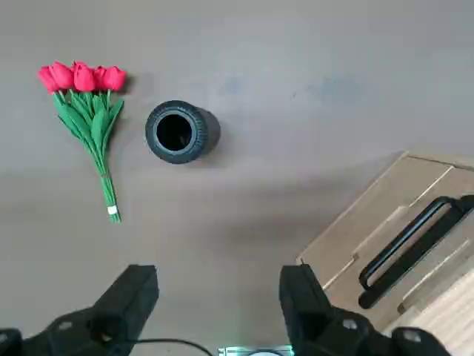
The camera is 61.5 cm above the table.
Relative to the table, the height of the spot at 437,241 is 26.5 cm.
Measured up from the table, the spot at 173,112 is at 19.8 cm.
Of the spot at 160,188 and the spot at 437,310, the spot at 437,310 is higher.
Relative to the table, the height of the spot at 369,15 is 0.0 cm.
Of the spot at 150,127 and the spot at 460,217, the spot at 460,217 is higher.
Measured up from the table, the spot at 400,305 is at 29.9 cm.
